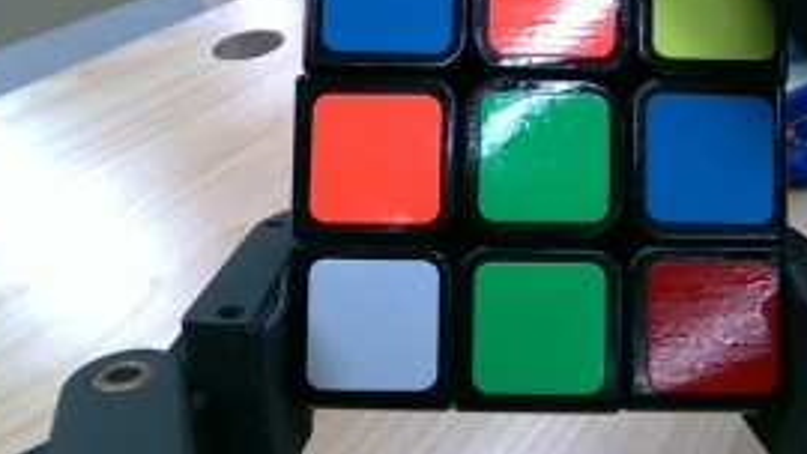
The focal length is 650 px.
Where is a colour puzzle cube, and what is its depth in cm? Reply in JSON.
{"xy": [542, 168], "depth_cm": 7.9}
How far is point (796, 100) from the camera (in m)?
0.257
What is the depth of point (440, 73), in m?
0.079
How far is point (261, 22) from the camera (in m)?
0.474
